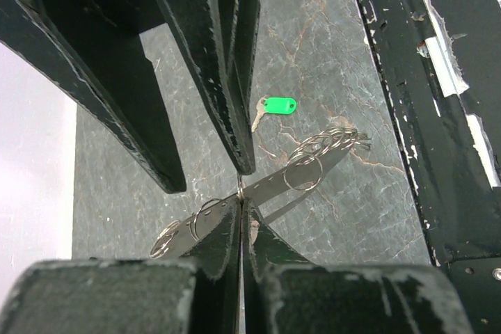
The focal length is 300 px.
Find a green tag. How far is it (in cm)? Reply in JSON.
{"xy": [277, 104], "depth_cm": 41.3}
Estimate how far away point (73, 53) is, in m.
0.09
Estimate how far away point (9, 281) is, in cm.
60.2
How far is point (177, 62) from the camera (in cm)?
56.4
